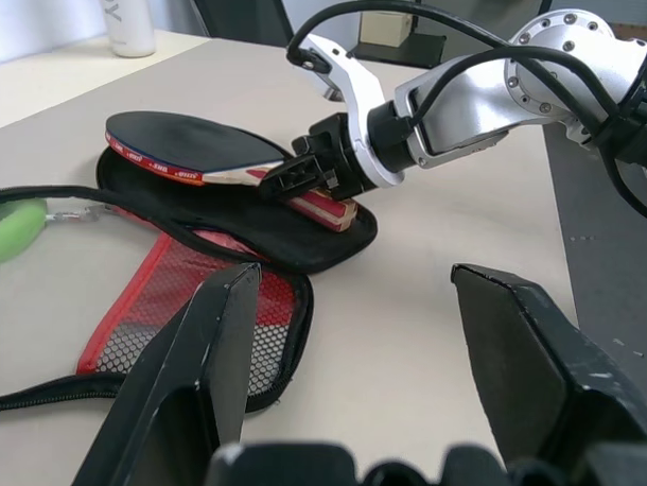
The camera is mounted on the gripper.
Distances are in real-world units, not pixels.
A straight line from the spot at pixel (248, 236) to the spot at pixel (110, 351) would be 12.5 centimetres long.
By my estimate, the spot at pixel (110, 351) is 24.3 centimetres from the camera.
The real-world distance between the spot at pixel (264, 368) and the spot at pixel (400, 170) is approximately 17.1 centimetres.
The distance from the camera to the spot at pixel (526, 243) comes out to 37.1 centimetres.
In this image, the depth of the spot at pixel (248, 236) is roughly 32.2 centimetres.
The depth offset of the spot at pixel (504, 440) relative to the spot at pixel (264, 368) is -16.6 centimetres.
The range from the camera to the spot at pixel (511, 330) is 7.4 centimetres.
